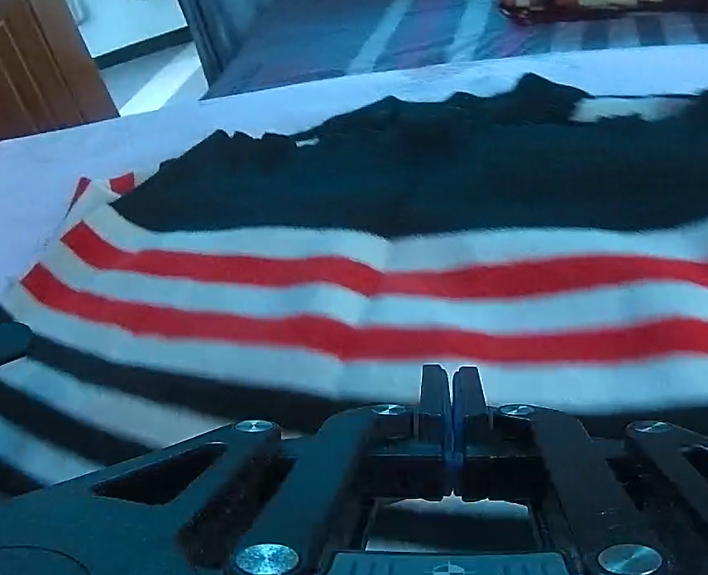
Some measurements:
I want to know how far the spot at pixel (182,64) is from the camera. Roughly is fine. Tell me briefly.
The distance from the camera to the spot at pixel (182,64) is 313 centimetres.
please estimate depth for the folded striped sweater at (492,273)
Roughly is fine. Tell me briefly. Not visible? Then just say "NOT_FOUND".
The camera sees the folded striped sweater at (492,273) at a depth of 23 centimetres.
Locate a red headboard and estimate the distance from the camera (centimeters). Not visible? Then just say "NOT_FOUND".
NOT_FOUND
